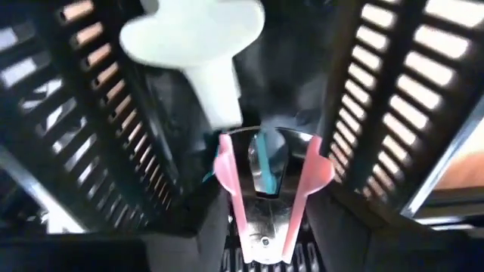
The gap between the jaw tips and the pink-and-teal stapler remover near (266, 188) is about 1.7 cm.
